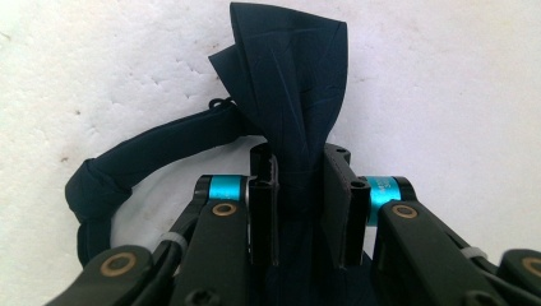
Prompt: The surface at [243, 233] and the white foam sheet @ [447, 77]: distance in centimeters?
Response: 10.9 cm.

Prompt: Which lies at a shorter distance from the camera: the surface at [476, 195] or the surface at [243, 233]?
Response: The surface at [243, 233].

Prompt: Depth reading at the white foam sheet @ [447, 77] in centimeters?
Response: 11.6 cm.

Prompt: Along the viewing direction, how far away is the surface at [59, 278] in centimeters?
Response: 11.6 cm.

Prompt: Could you check which is nearer to the camera, the surface at [322, 156] or the surface at [70, 172]?
Response: The surface at [322, 156].

Prompt: What depth does the camera see the surface at [467, 142] at in centimeters?
Response: 11.5 cm.

Prompt: Is the surface at [514, 190] less than 5 cm away from where the picture was taken?
Response: No.

